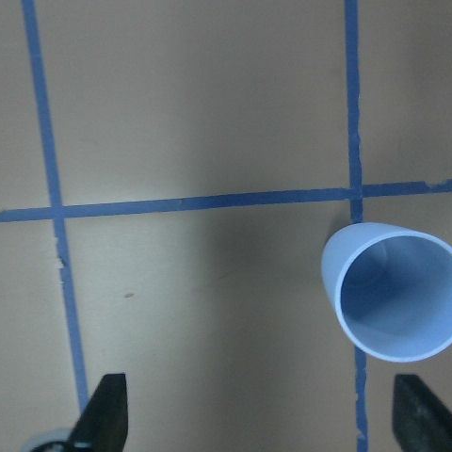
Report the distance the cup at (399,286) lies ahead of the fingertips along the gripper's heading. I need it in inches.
6.7in.
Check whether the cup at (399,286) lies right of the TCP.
Yes.
